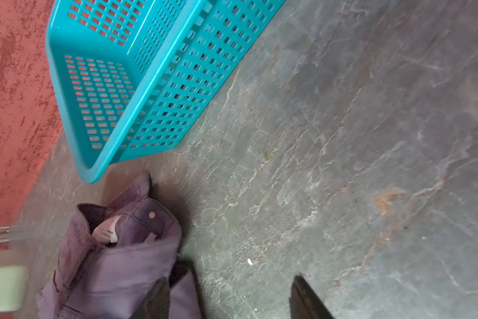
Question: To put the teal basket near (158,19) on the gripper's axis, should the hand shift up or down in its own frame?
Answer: Up

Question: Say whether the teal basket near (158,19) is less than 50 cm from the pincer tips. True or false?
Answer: True

